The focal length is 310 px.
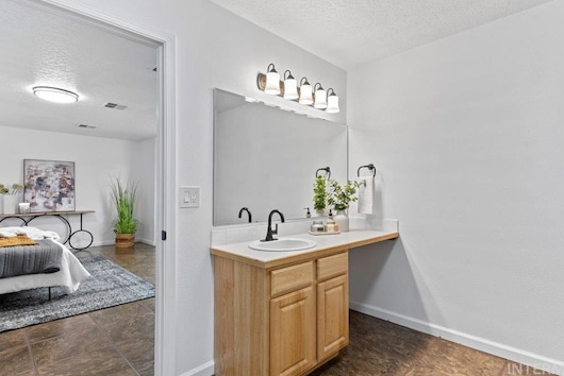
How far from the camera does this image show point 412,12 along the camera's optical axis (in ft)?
6.91

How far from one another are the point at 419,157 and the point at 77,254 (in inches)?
237

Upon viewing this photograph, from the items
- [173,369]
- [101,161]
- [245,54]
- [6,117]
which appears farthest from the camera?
[101,161]

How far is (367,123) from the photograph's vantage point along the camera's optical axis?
2.89 metres

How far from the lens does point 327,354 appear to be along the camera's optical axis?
190cm

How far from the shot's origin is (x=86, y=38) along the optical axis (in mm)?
2517

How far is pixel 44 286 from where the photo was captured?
3.30m

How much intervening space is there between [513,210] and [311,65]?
76.2 inches

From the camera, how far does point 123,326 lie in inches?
106

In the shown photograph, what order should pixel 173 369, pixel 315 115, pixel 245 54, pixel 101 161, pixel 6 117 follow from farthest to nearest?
1. pixel 101 161
2. pixel 6 117
3. pixel 315 115
4. pixel 245 54
5. pixel 173 369

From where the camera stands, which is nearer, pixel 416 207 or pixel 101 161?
pixel 416 207

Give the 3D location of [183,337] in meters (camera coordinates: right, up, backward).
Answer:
(-0.58, -0.89, -1.84)

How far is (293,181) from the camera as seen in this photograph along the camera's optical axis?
2.67 metres

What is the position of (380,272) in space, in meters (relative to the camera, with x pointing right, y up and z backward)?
(0.90, -0.77, -2.76)

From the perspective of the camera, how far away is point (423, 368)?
1.95 metres

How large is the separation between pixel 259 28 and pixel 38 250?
308 centimetres

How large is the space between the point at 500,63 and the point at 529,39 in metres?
0.19

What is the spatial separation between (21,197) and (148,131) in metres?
2.51

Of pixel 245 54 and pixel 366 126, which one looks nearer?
pixel 245 54

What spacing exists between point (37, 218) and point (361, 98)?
20.5 ft

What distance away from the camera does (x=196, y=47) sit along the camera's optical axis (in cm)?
196

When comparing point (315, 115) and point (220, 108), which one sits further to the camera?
point (315, 115)

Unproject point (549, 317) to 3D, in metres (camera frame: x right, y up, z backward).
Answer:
(1.73, -0.83, -1.88)
